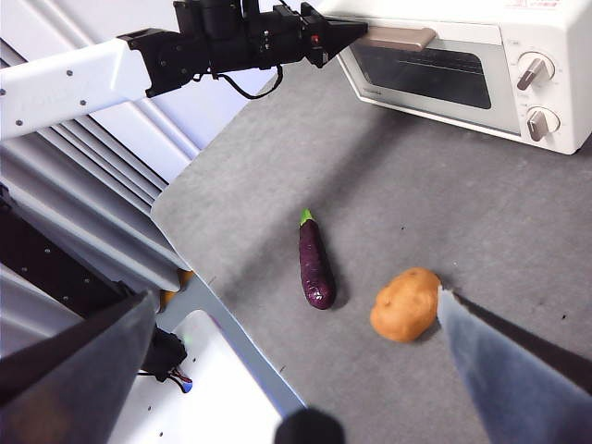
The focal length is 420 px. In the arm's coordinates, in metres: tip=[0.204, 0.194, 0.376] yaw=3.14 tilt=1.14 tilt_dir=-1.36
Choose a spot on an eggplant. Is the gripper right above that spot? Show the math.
Eggplant: pixel (314, 262)
Where the gripper would land: below the image
Offset right in the image ≈ -0.130 m
Offset up in the image ≈ 0.266 m
Image right, in the arm's axes = (cos(yaw), sin(yaw)) = (cos(3.14), sin(3.14)) = (-1.000, 0.002)
Image up, in the arm's axes = (-sin(yaw), cos(yaw)) = (-0.002, -1.000)
Move = offset right * image right + offset up * image up = -0.130 * (-1.000, 0.002) + 0.266 * (-0.002, -1.000) = (0.129, -0.266) m
Goal = tip + move = (0.204, 0.194) + (0.129, -0.266) = (0.333, -0.072) m
Distance to move = sqrt(0.129^2 + (-0.266)^2) = 0.296 m
Lined up (within 0.02 m)? 0.296 >= 0.02, so no
